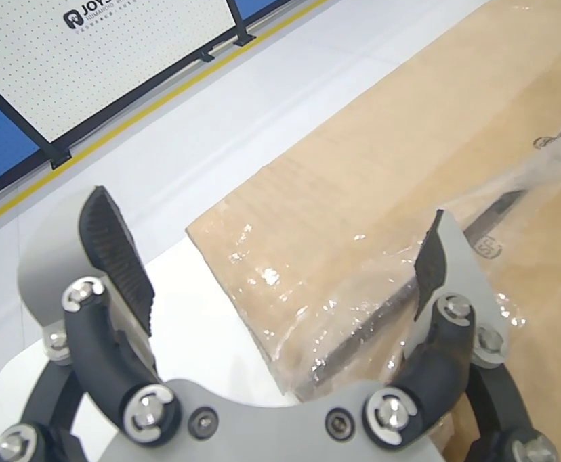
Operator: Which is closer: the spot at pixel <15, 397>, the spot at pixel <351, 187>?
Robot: the spot at pixel <351, 187>
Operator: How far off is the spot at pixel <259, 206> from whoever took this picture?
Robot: 18.1 centimeters
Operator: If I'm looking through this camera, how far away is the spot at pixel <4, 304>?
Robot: 138.7 centimeters
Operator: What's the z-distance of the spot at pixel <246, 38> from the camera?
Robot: 221.0 centimeters
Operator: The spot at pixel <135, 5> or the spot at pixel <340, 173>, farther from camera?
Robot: the spot at pixel <135, 5>
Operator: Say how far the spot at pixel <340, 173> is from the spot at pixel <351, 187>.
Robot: 1.3 centimeters
